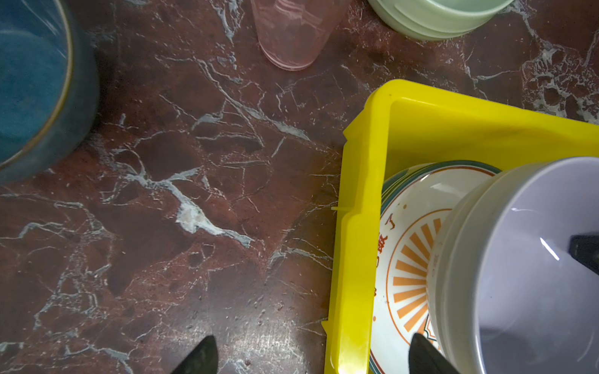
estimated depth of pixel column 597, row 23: 12.2 inches.
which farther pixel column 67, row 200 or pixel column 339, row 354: Pixel column 67, row 200.
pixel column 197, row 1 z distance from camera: 9.3 inches.
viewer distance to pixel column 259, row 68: 9.5 inches.
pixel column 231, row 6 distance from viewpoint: 9.5 inches.
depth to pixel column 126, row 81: 8.8 inches.
